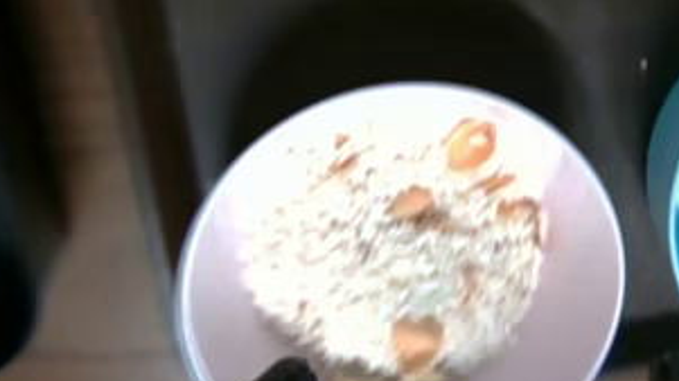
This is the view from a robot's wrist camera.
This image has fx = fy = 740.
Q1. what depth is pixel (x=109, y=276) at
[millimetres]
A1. 247

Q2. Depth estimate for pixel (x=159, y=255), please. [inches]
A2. 9.6

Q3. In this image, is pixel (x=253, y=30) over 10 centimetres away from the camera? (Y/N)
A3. Y.

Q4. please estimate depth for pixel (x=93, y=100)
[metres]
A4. 0.228

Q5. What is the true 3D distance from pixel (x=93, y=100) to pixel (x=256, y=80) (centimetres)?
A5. 4.7

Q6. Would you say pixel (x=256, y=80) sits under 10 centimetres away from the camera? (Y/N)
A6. N.

